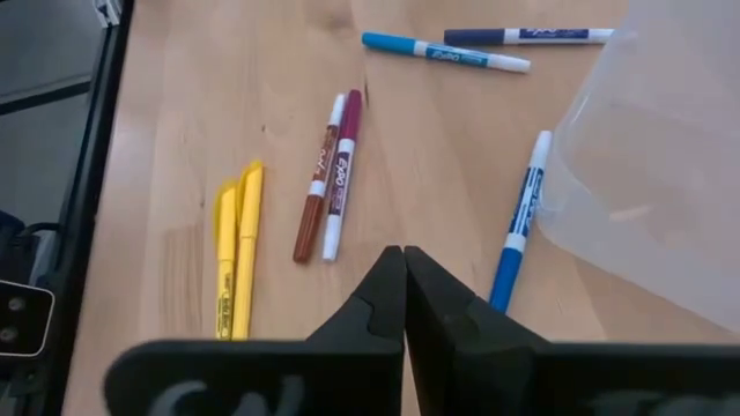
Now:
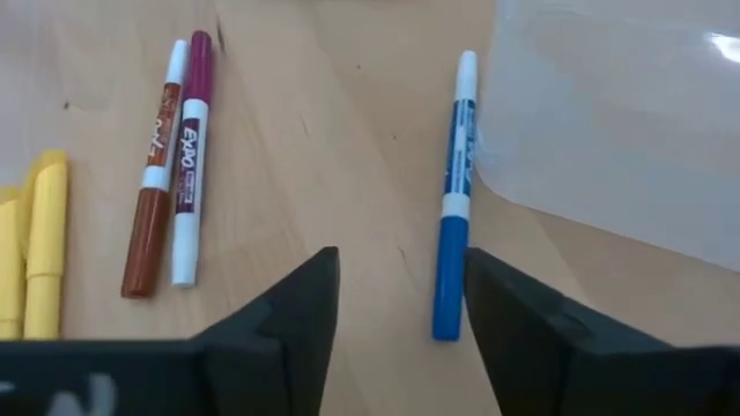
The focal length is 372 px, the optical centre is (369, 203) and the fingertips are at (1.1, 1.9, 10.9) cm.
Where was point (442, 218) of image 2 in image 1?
[503, 249]
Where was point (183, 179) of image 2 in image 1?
[335, 192]
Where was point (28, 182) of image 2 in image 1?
[241, 179]
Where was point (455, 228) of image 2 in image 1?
[512, 257]
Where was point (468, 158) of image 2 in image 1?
[530, 211]
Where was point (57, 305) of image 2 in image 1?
[253, 256]
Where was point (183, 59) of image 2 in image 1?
[341, 109]
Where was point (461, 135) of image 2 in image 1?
[528, 193]
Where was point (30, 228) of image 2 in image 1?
[242, 208]
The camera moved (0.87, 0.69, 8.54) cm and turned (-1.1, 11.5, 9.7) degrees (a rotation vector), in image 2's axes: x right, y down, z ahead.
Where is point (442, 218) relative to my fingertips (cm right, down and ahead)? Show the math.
Same point in image 1: (503, 249)
Lens distortion: small, but the point shifts too little to triangulate reliably
Depth ≈ 15.8 cm
Right of the camera = (x - centre x) * depth / focal length = (442 - 369) * 15.8 / 372 = 3.1 cm
Down from the camera = (y - centre y) * depth / focal length = (218 - 203) * 15.8 / 372 = 0.6 cm
Offset = (right, down, depth) - fingertips = (3.1, 0.6, 15.8) - (1.1, 1.9, 10.9) = (2.0, -1.3, 4.9) cm
Would the fingertips close on that exact spot? no
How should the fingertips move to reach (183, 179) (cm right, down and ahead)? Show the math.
Same point in image 1: (335, 192)
Lens distortion: small
With the camera's turn undone = (335, 192) rotated by (1.1, -11.5, -9.7) degrees = (255, 197)
Parallax in x = 255 - 183 = 72 px
Pixels from centre = 255 - 369 = -114 px
Depth = (focal length * move right - pixels from centre * move ahead) / parallax = (372 * 0.87 - (-114) * 8.54) / 72 = (323.64 - (-973.56)) / 72 = 1297.2 / 72 = 18.0 cm
Right of the camera = (x - centre x) * depth / focal length = (183 - 369) * 18.0 / 372 = -9.0 cm
Down from the camera = (y - centre y) * depth / focal length = (179 - 203) * 18.0 / 372 = -1.2 cm
Offset = (right, down, depth) - fingertips = (-9.0, -1.2, 18.0) - (1.1, 1.9, 10.9) = (-10.1, -3.1, 7.1) cm
Would the fingertips close on that exact spot? no
